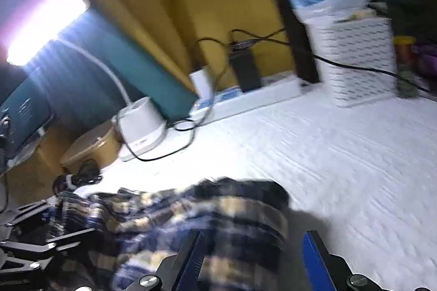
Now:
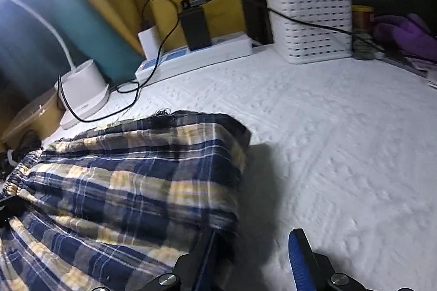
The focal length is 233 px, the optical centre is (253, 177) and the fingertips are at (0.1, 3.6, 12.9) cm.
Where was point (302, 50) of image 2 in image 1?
[347, 93]
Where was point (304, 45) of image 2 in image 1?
[348, 88]
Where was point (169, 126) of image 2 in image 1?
[212, 195]
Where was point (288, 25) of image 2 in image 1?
[331, 69]
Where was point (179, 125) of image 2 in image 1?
[222, 195]
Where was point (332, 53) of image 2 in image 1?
[377, 94]
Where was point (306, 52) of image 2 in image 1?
[351, 95]
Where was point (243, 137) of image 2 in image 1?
[285, 205]
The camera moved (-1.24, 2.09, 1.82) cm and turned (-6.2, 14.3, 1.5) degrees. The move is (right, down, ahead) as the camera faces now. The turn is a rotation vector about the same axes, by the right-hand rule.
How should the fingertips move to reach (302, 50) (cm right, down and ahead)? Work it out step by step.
Same point in image 1: (347, 93)
Lens distortion: too large to triangulate
Depth ≈ 26.1 cm
Right of the camera ≈ 6.3 cm
Down from the camera ≈ -16.2 cm
From the fingertips = (right, down, depth) − fingertips = (6.3, -16.2, 26.1) − (0.1, 3.6, 12.9) = (6.2, -19.8, 13.2) cm
Between the fingers? no
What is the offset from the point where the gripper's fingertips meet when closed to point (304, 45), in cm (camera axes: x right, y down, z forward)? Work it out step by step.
Same point in image 1: (348, 88)
Lens distortion: too large to triangulate
Depth ≈ 25.5 cm
Right of the camera ≈ 6.4 cm
Down from the camera ≈ -16.7 cm
From the fingertips = (right, down, depth) − fingertips = (6.4, -16.7, 25.5) − (0.1, 3.6, 12.9) = (6.3, -20.3, 12.6) cm
Between the fingers? no
